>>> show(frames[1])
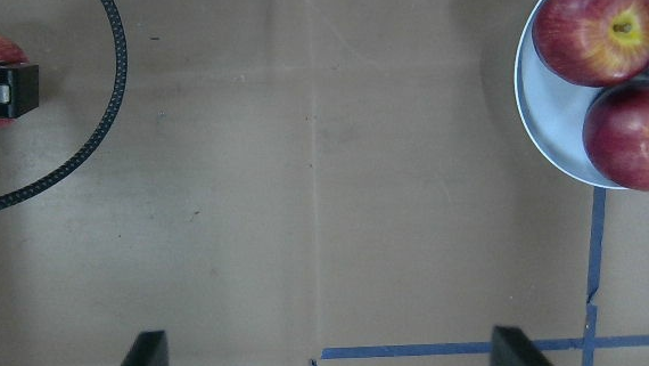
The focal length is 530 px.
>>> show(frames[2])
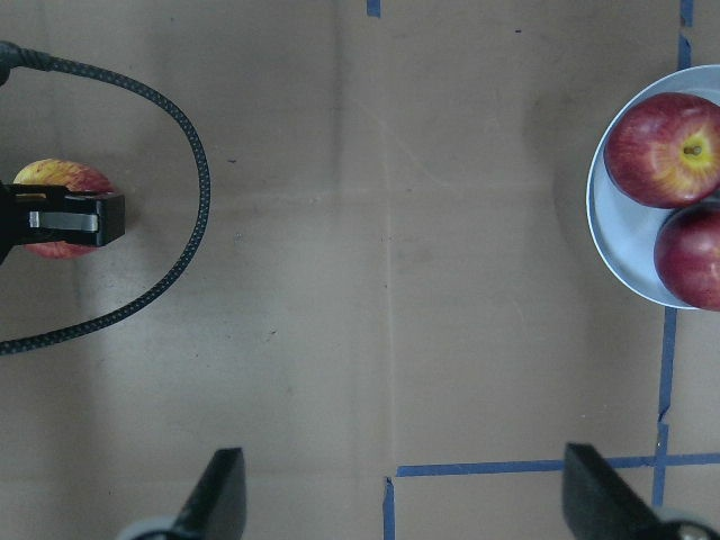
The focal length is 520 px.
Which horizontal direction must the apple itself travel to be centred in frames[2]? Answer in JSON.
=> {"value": "left"}
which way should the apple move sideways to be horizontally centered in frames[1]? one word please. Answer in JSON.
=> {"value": "left"}
